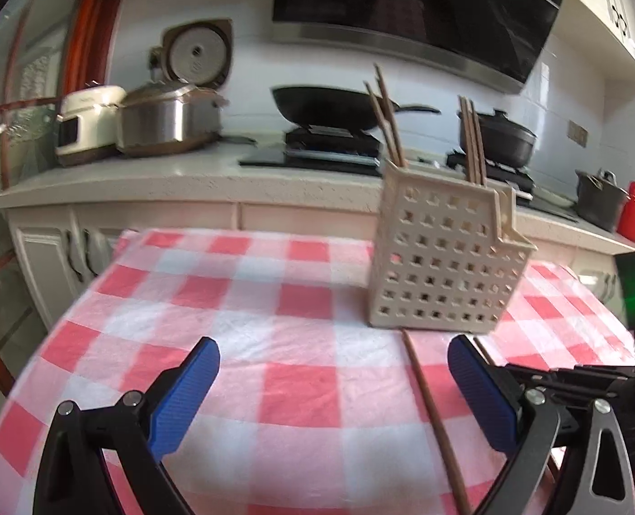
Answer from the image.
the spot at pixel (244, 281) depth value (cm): 31
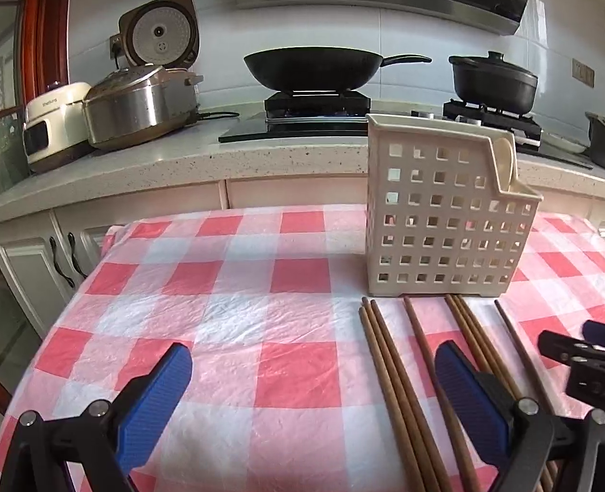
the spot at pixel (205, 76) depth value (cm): 84
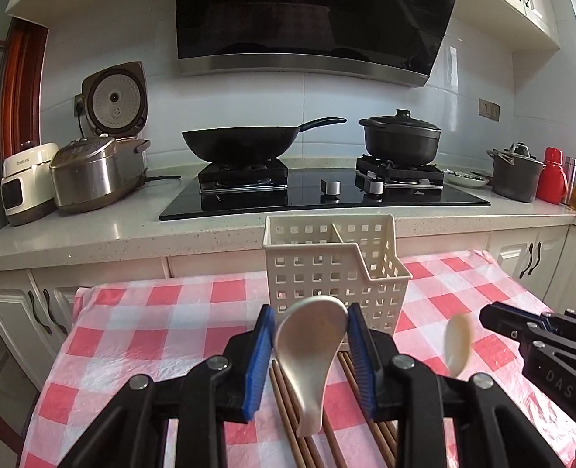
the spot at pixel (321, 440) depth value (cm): 19
